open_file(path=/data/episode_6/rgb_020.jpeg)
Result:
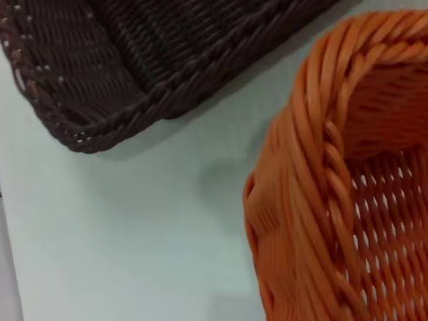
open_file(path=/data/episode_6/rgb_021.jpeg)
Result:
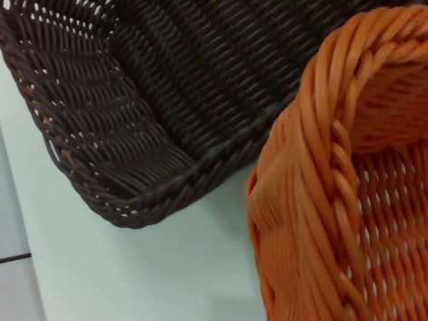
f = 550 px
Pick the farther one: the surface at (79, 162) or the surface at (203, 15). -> the surface at (203, 15)
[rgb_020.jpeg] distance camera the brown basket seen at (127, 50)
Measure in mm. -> approx. 411 mm
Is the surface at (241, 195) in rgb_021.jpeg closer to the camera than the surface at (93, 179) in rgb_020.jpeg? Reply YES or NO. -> YES
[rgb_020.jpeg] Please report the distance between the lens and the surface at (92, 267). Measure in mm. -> approx. 438 mm
